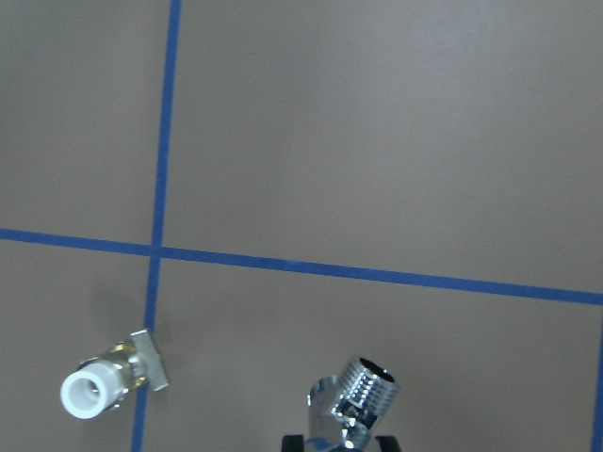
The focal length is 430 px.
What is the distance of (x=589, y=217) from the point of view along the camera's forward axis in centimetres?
36.4

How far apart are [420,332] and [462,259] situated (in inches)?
2.85

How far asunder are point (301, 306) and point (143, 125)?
0.714 feet

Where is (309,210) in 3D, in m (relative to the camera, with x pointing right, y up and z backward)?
(0.007, 0.012, -0.383)

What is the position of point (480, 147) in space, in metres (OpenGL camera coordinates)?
(0.153, 0.066, -0.372)

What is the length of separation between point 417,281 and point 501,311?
7.5 centimetres

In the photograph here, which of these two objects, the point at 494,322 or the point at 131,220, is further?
the point at 131,220

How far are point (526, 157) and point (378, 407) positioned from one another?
0.297 metres

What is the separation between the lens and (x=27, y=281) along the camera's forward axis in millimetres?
403

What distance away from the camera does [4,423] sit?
1.325 feet

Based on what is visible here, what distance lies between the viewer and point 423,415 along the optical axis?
37.3 centimetres

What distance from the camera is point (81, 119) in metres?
0.401

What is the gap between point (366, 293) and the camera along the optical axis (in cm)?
37.9

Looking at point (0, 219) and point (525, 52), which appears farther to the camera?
point (0, 219)

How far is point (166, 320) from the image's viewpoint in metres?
0.393

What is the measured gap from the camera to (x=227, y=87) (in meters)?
0.390

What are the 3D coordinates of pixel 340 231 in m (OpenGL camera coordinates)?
(0.034, -0.006, -0.381)

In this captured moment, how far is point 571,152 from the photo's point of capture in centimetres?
36.6

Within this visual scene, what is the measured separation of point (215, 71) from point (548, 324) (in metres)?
0.364

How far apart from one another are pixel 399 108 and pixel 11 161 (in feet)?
1.182
